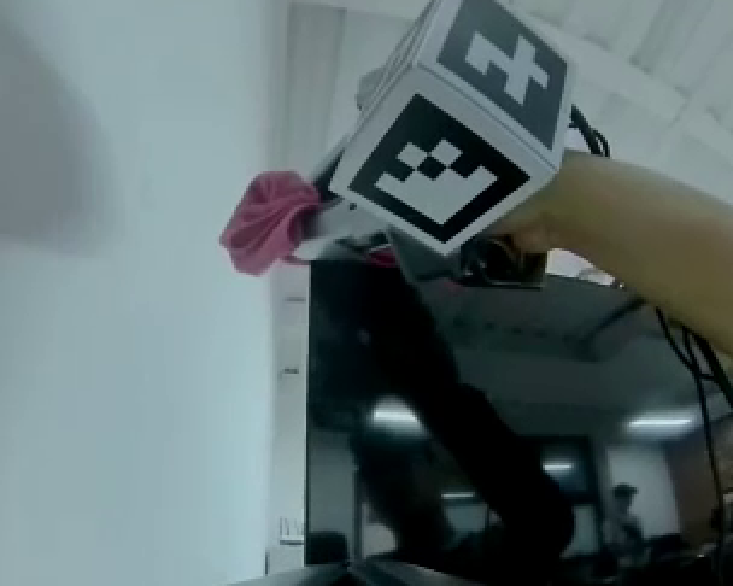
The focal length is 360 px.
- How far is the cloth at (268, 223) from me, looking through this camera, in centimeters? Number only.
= 25.0
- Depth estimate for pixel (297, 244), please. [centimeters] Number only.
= 25.1
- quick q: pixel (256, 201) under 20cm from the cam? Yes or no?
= No
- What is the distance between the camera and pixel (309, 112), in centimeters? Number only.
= 138.8
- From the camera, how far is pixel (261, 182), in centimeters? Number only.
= 26.0
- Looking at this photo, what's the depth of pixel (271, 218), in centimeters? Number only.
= 25.0
